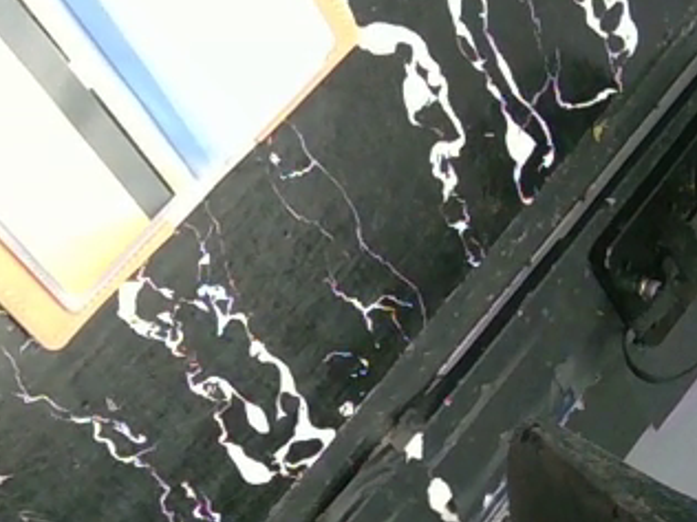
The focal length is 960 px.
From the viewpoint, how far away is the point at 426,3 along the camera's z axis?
0.38m

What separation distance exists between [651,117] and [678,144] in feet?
0.07

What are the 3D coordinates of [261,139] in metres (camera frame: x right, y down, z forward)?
(-0.032, -0.043, 0.340)

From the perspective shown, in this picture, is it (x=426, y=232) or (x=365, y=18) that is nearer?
(x=365, y=18)

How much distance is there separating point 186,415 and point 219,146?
9.7cm

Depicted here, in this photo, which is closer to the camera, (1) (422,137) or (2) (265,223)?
(2) (265,223)

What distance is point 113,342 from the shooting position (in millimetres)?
316

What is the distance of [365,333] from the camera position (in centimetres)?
38.3

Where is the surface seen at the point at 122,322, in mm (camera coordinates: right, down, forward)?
(-77, 21, 317)

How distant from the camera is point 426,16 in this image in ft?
1.24

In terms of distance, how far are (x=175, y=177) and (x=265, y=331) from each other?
0.07 meters

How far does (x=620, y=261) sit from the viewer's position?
465 mm

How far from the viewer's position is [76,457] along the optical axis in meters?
0.31

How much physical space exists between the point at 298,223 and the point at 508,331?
0.424ft

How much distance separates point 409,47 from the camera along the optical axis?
14.76 inches

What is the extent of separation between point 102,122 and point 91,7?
0.112 feet

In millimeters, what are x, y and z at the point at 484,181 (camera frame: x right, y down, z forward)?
(56, -33, 410)

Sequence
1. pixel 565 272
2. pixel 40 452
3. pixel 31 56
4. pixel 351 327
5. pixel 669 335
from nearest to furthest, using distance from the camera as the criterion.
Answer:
pixel 31 56, pixel 40 452, pixel 351 327, pixel 565 272, pixel 669 335

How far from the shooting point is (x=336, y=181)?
0.36 m

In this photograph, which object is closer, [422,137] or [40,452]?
[40,452]

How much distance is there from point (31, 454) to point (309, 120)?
0.15 meters

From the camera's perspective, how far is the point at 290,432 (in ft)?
1.21

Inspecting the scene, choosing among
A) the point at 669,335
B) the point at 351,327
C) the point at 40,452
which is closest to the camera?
the point at 40,452
